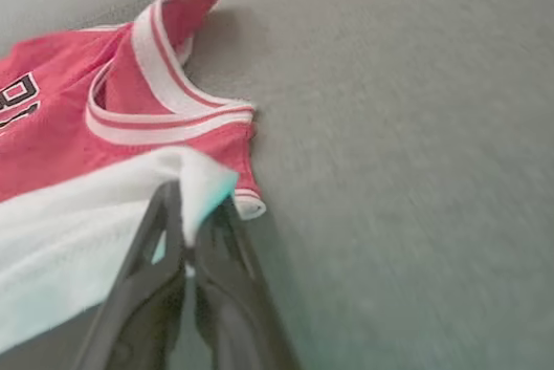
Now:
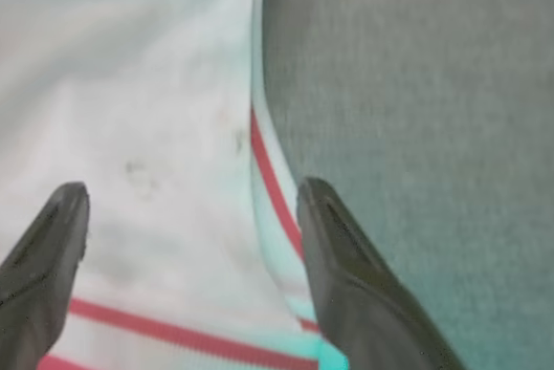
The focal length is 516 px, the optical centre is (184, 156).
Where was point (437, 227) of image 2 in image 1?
[393, 336]
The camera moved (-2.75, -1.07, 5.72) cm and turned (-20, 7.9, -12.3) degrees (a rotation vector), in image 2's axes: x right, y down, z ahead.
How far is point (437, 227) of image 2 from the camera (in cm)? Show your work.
Same point in image 1: (393, 336)
Lens distortion: small
With the camera's turn undone = (393, 336) rotated by (20, -7.9, 12.3) degrees = (283, 175)
Shift in x = 283 − 437 = -154 px
Pixels from centre = 283 − 184 = 99 px
Depth = (focal length × move right − pixels from centre × move ahead) ÷ shift = (516 × (-2.75) − 99 × 5.72) ÷ (-154) = (-1419 − 566.28) ÷ (-154) = -1985.28 ÷ (-154) = 12.9 cm
